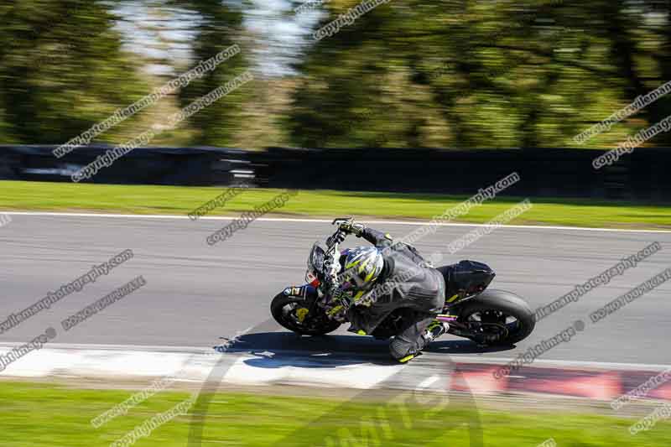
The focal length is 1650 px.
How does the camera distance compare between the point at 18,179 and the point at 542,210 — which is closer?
the point at 542,210

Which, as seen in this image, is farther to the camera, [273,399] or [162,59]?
[162,59]

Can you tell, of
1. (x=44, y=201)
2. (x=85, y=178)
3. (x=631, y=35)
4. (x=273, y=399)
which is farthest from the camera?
(x=631, y=35)

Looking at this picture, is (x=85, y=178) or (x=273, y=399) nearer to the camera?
(x=273, y=399)

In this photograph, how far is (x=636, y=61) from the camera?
4428 cm

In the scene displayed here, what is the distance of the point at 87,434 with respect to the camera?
1095cm

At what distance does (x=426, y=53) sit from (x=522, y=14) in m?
2.88

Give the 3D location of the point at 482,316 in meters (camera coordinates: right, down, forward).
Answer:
(1.38, 0.87, 15.47)

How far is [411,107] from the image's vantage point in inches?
1811

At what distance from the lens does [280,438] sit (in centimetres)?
1096

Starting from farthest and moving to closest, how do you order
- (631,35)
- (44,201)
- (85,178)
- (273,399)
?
(631,35), (85,178), (44,201), (273,399)

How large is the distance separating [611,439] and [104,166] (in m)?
26.1

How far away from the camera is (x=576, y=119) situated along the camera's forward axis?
147ft

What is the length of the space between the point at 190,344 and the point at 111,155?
20933 millimetres

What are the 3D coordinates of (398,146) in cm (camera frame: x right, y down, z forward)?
(176, -215, 4594)

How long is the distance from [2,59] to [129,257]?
97.6 feet

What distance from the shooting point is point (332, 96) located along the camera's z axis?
4631 centimetres

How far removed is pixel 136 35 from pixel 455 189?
64.1 feet

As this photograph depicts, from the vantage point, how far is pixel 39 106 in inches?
1959

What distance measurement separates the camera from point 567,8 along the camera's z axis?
43844mm

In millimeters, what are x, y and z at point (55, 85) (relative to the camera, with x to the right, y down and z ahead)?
(-8464, -4162, 50000)

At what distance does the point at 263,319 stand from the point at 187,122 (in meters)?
33.6

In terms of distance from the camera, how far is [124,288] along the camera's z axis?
1908 centimetres
